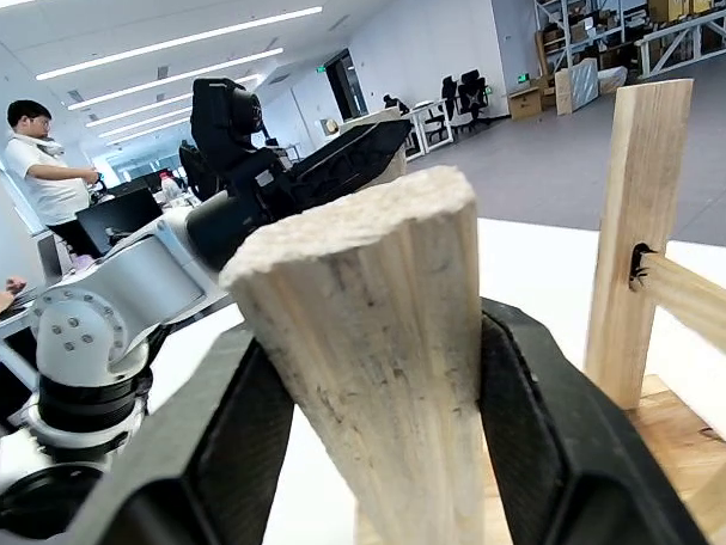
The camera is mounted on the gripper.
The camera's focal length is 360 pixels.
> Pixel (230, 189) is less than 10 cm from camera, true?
no
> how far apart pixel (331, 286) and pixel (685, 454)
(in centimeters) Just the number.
29.8
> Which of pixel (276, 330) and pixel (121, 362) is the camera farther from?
pixel (121, 362)
